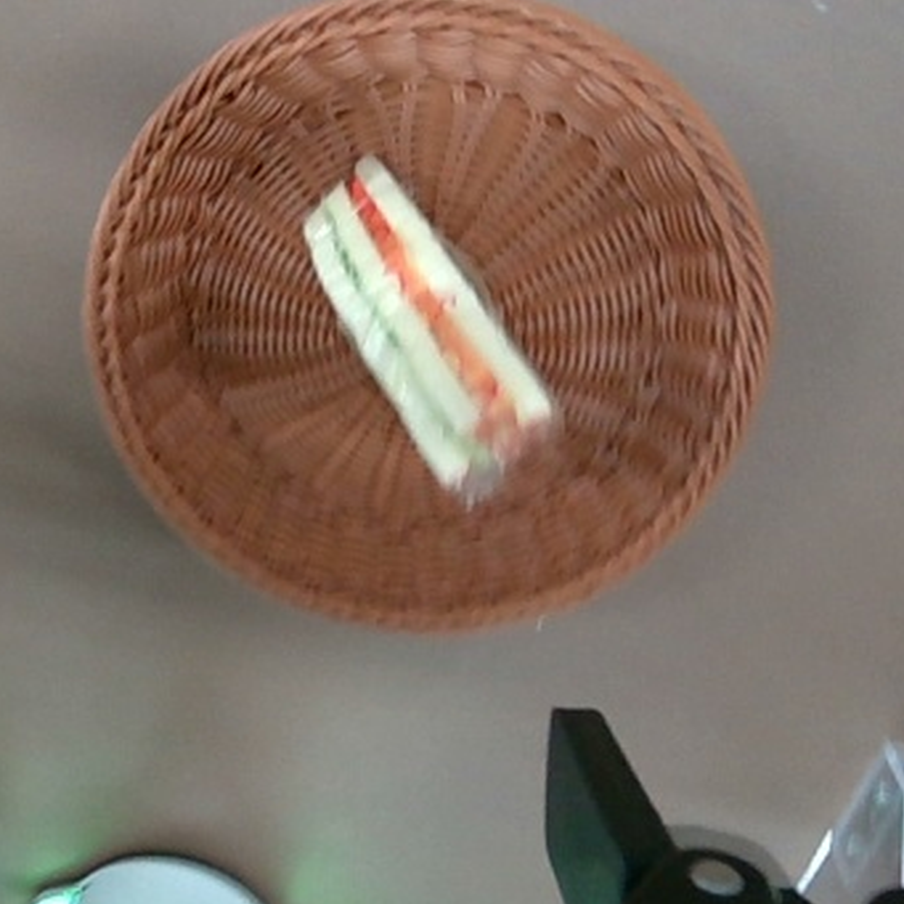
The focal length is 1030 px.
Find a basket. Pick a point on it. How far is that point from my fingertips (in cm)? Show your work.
Where the fingertips would meet: pixel (254, 722), depth ≈ 16.3 cm
Basket: pixel (550, 152), depth ≈ 44.4 cm
Ahead = object depth − fingertip depth = 44.4 − 16.3 = 28.1 cm
Right of the fingertips ≈ 10.7 cm
Down from the fingertips ≈ -15.6 cm
Total distance = √(ahead² + right² + down²) = √(28.1² + 10.7² + (-15.6)²) = 33.9 cm
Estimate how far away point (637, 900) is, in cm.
10.1
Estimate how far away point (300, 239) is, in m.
0.473
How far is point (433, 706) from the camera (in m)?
0.590
